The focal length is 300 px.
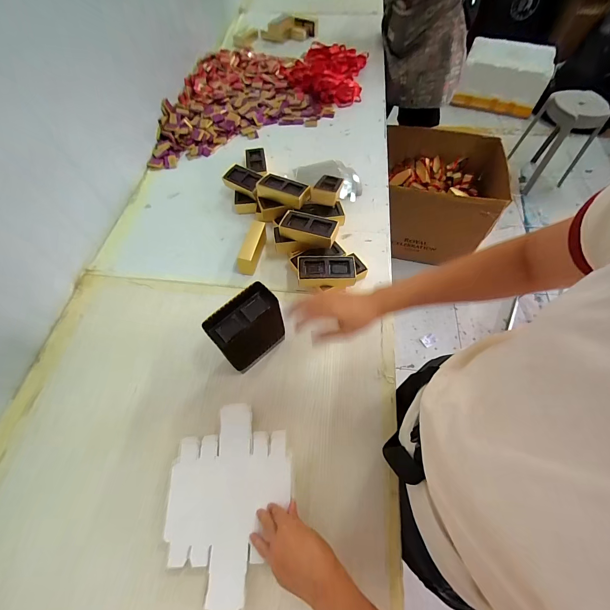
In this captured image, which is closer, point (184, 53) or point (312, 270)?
point (312, 270)

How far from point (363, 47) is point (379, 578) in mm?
1603

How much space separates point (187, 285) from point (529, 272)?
61.2 centimetres

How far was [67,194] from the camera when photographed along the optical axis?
628 mm

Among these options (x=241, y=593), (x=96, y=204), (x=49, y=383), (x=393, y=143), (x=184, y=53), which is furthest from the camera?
(x=393, y=143)

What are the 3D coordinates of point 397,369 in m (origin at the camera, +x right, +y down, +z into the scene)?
(0.401, 0.277, 1.282)

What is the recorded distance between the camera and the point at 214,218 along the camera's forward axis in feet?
2.524

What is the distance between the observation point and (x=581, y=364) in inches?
7.53

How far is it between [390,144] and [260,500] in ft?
5.216

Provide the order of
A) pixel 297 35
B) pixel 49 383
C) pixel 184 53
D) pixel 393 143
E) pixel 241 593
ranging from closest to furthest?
pixel 241 593, pixel 49 383, pixel 184 53, pixel 297 35, pixel 393 143

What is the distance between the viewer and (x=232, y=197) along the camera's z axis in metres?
0.779

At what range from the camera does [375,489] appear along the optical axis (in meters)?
0.464

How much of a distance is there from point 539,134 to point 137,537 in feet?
8.677

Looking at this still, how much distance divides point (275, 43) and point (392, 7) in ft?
1.600

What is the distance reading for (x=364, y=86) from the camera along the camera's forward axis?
1080mm

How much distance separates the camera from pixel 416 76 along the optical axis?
1.230 metres

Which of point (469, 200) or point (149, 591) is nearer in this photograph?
point (149, 591)

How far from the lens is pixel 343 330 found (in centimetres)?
43.4

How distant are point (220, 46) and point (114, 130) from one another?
506 millimetres

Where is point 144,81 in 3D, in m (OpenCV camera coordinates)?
(-0.577, -0.806, 1.070)

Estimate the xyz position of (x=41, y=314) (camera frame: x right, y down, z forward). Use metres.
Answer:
(-0.530, 0.018, 0.598)

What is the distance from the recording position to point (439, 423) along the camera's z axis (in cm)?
30.1

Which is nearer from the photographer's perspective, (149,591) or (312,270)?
(149,591)
